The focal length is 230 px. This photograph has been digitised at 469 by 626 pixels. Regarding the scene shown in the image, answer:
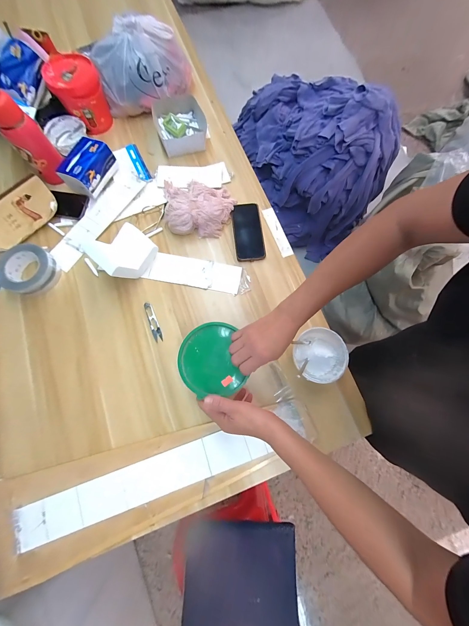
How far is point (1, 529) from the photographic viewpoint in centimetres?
46.3

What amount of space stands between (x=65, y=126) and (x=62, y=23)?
644 mm

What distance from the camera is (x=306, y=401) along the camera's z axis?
57.0 cm

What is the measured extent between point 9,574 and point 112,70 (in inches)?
47.80

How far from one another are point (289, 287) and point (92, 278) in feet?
1.664

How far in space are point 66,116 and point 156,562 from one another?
1747 millimetres

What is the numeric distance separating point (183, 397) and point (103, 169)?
650mm

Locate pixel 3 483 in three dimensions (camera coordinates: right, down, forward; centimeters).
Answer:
(-47.4, 35.0, 48.5)

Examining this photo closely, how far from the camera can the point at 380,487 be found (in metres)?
1.200

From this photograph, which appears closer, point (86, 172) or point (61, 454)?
point (61, 454)

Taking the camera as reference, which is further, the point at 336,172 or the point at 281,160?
the point at 281,160

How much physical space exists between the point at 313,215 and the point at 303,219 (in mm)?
57

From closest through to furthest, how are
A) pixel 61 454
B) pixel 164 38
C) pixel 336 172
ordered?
pixel 61 454
pixel 164 38
pixel 336 172

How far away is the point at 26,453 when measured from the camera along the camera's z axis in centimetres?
50.2

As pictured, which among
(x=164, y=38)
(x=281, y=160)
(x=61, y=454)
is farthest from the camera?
(x=281, y=160)

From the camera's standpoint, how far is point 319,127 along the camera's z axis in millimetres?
986

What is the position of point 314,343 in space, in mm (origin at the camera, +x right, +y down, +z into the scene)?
(176, 66, 507)

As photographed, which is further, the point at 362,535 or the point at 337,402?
the point at 337,402

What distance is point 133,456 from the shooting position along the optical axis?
498 mm

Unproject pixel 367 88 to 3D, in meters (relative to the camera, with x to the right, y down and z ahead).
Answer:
(0.521, -0.881, 0.899)

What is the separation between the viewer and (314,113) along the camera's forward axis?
101.5 cm

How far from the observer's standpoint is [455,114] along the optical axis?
1626 mm

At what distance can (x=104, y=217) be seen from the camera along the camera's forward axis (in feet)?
2.121
